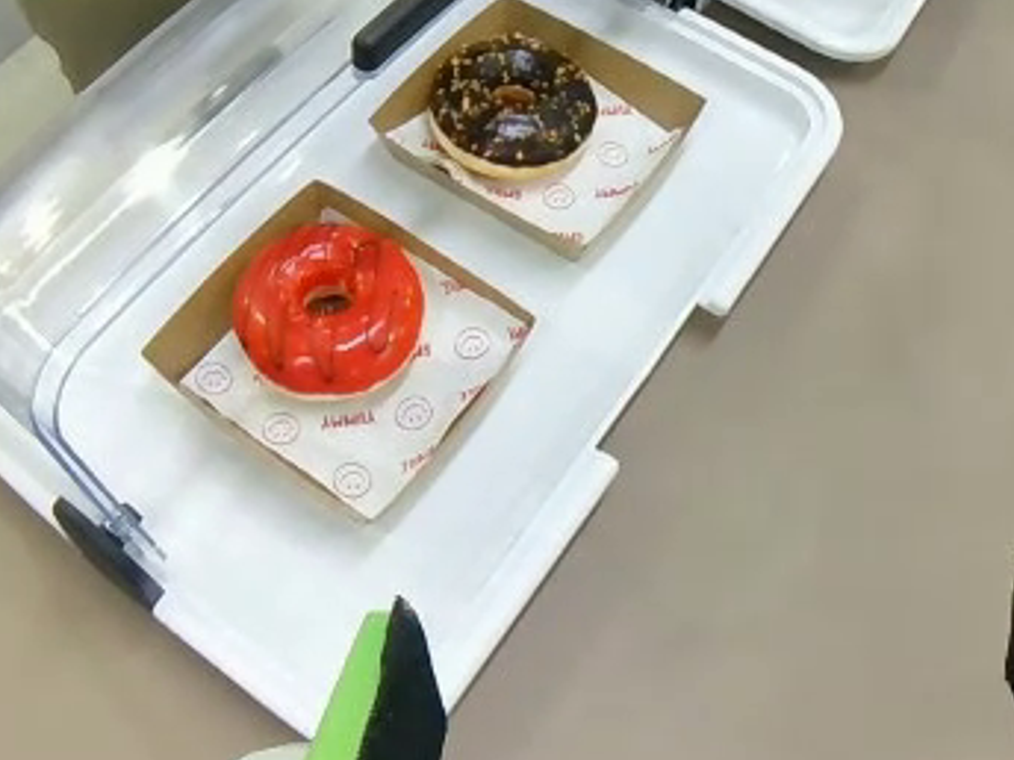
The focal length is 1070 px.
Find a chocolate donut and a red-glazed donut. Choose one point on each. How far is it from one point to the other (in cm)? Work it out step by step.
Chocolate donut: at (514, 104), depth ~ 57.6 cm
Red-glazed donut: at (328, 301), depth ~ 49.7 cm
Gap across the image ~ 13.4 cm
Depth gap = 57.6 - 49.7 = 7.9 cm
Total distance = sqrt(gap across the image**2 + depth gap**2) = sqrt(13.4**2 + 7.9**2) = 15.6 cm
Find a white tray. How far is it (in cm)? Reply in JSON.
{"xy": [269, 572], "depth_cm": 45.2}
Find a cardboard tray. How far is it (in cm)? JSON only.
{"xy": [664, 101], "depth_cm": 60.7}
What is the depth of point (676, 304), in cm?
55.1
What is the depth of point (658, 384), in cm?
53.6
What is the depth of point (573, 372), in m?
0.524
